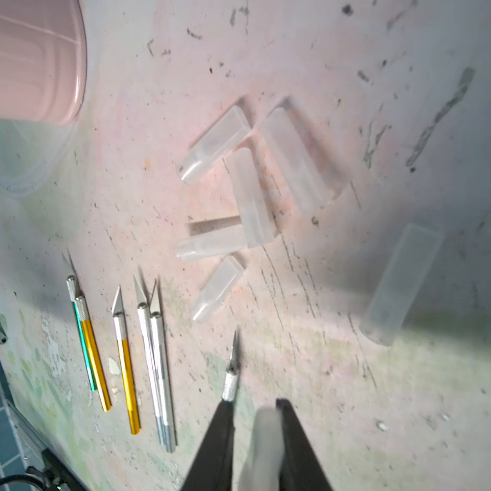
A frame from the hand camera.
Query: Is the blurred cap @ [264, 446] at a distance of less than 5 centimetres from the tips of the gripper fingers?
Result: Yes.
